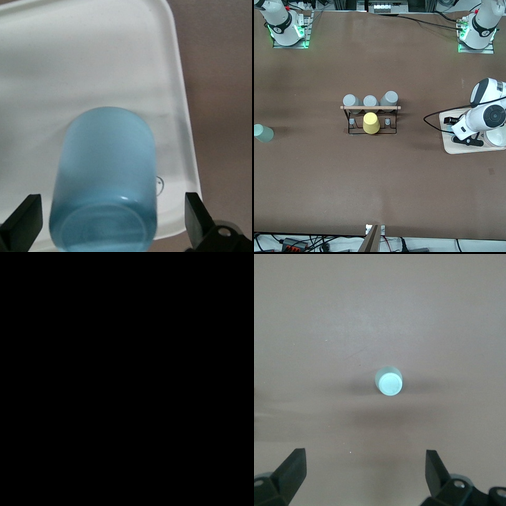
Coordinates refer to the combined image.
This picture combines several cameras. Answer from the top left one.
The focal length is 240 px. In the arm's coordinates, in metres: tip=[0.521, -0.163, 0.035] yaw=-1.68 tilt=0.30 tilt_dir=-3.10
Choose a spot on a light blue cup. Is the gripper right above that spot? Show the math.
Light blue cup: pixel (106, 172)
Where the gripper would land: (115, 160)
Error right in the image ~ -0.002 m
Error up in the image ~ 0.040 m, ignoring height (the point only appears below the landing spot because of the viewpoint)
Image right, in the arm's axes = (cos(yaw), sin(yaw)) = (cos(-1.68), sin(-1.68)) = (-0.109, -0.994)
Image up, in the arm's axes = (-sin(yaw), cos(yaw)) = (0.994, -0.109)
Move = error right * image right + error up * image up = -0.002 * (-0.109, -0.994) + 0.040 * (0.994, -0.109) = (0.040, -0.002) m
Target = tip + move = (0.521, -0.163) + (0.040, -0.002) = (0.561, -0.165) m
Length of the move = sqrt(0.040**2 + (-0.002)**2) = 0.040 m
Lined up (within 0.02 m)? 0.040 >= 0.02, so no
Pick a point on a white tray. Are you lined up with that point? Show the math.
White tray: pixel (83, 47)
Where the gripper would land: (115, 160)
Error right in the image ~ -0.017 m
Error up in the image ~ 0.095 m
Image right, in the arm's axes = (cos(yaw), sin(yaw)) = (cos(-1.68), sin(-1.68)) = (-0.109, -0.994)
Image up, in the arm's axes = (-sin(yaw), cos(yaw)) = (0.994, -0.109)
Move = error right * image right + error up * image up = -0.017 * (-0.109, -0.994) + 0.095 * (0.994, -0.109) = (0.096, 0.007) m
Target = tip + move = (0.521, -0.163) + (0.096, 0.007) = (0.617, -0.156) m
Length of the move = sqrt(0.096**2 + 0.007**2) = 0.096 m
Lined up (within 0.02 m)? 0.096 >= 0.02, so no
